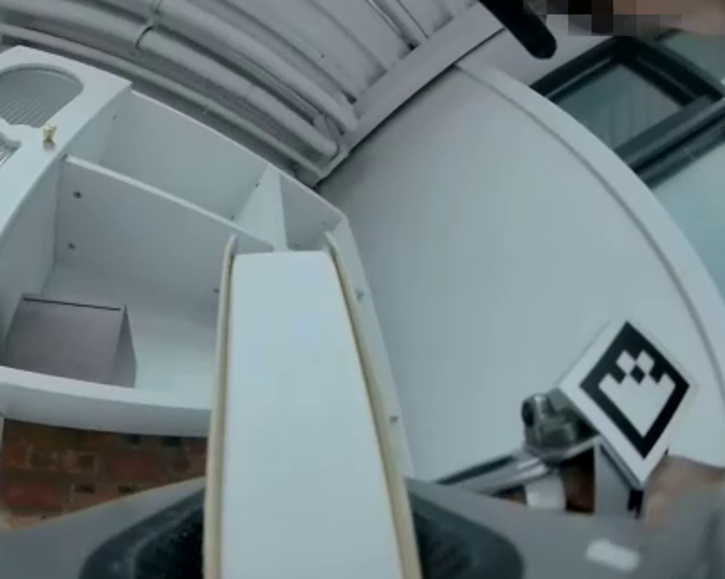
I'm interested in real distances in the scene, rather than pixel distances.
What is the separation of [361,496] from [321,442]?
0.79 inches

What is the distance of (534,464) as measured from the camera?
12.4 centimetres

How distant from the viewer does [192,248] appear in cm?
44.8

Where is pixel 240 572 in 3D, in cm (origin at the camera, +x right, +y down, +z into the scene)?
(-2.9, 7.5, 4.4)

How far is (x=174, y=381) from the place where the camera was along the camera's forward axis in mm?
420

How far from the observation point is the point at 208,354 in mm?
513

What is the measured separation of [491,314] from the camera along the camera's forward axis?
84.3 centimetres

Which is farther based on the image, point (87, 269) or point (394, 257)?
point (394, 257)

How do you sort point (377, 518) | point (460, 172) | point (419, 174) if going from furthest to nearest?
1. point (419, 174)
2. point (460, 172)
3. point (377, 518)

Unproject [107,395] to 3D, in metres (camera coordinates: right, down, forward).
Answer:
(-0.236, 0.093, 0.171)

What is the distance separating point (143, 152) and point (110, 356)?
59.4 centimetres

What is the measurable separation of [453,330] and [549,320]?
29.1cm

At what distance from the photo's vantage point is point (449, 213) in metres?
1.064

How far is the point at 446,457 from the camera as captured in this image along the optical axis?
752 mm

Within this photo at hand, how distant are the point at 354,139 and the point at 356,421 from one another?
1645mm

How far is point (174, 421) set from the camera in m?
0.276

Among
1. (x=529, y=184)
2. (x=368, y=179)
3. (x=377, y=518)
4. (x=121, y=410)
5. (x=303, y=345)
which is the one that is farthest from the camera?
(x=368, y=179)

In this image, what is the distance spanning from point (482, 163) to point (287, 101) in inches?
40.56

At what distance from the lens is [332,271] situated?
0.388 ft

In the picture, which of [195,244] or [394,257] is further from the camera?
[394,257]

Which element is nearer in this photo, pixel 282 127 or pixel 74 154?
pixel 74 154

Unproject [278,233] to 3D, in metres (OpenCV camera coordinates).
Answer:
(-0.169, -0.120, 0.551)

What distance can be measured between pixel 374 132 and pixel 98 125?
144.6 cm
